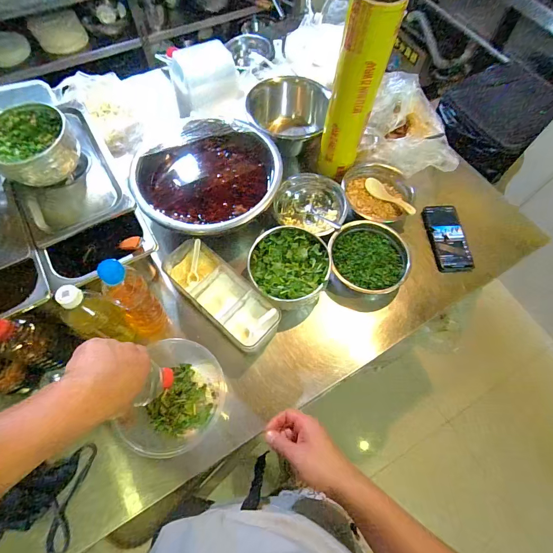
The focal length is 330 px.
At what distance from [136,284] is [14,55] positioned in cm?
179.7

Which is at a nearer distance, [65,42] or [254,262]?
[254,262]

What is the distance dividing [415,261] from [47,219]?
726mm

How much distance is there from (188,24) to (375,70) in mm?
1749

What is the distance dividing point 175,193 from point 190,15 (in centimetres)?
166.3

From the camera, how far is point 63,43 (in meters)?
1.651

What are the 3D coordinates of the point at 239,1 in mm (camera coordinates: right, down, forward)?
(-207, -1523, 1849)

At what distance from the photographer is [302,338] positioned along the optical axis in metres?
0.640

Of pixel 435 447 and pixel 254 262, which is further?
pixel 435 447

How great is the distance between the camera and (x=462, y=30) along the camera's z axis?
5.921 ft

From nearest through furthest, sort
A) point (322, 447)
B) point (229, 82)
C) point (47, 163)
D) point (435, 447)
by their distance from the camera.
point (322, 447) < point (47, 163) < point (229, 82) < point (435, 447)

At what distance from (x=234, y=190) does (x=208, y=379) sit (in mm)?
394

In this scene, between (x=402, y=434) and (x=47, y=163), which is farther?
(x=402, y=434)

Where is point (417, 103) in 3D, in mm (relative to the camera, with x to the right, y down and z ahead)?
(370, -456, 878)

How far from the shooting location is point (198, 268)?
0.640 metres

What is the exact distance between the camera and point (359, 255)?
0.674 meters

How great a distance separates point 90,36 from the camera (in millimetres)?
1678

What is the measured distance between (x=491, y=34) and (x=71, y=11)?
204.3cm

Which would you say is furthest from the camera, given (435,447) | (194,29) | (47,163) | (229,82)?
(194,29)

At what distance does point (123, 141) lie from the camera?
0.958 m

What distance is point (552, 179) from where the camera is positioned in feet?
4.129

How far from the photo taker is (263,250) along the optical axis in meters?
0.644

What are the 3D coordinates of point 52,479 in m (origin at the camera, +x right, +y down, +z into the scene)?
(-0.346, 0.314, 0.515)
